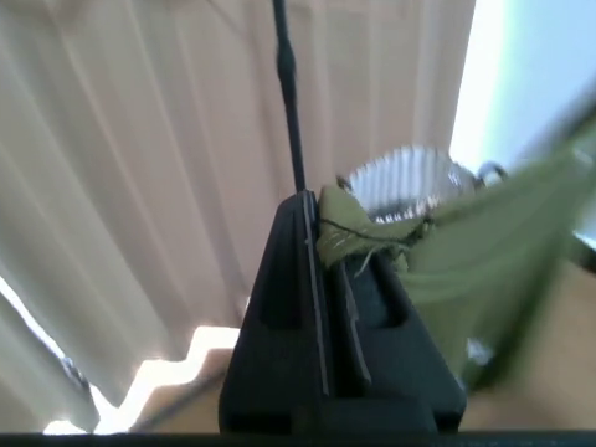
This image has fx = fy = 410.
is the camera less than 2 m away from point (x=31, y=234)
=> Yes.
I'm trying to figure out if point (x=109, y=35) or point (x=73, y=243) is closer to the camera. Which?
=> Point (x=109, y=35).
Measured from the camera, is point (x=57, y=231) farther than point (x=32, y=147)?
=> Yes.
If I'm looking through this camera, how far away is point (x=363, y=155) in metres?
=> About 1.199 m.
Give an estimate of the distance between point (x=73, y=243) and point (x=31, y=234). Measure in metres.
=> About 0.079 m.
